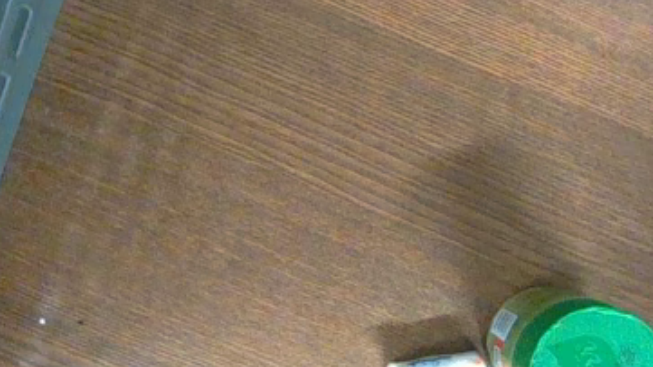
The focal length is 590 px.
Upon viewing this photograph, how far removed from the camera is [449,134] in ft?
1.16

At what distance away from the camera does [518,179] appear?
0.35 m

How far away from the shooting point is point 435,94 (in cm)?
35.4

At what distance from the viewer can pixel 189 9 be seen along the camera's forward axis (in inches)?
14.31

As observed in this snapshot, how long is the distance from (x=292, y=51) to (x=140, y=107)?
0.10m

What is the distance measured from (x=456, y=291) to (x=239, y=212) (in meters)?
0.14

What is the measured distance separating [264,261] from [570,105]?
0.679 ft

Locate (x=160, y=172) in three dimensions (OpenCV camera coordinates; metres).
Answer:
(-0.099, -0.006, 0.357)

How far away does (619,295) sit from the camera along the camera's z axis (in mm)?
341

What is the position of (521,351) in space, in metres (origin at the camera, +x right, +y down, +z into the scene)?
(0.093, 0.080, 0.271)

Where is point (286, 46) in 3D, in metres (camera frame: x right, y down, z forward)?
(-0.023, -0.083, 0.360)

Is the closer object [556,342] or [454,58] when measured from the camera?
[556,342]

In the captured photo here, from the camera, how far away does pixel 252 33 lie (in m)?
0.36

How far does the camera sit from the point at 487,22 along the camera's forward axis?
35.6 centimetres

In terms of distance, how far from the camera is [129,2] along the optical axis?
0.36 metres

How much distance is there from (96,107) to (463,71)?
222 millimetres

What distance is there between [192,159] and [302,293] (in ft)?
0.34

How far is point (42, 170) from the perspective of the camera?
359mm

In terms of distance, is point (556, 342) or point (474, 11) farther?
point (474, 11)

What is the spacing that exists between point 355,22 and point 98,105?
0.16 meters
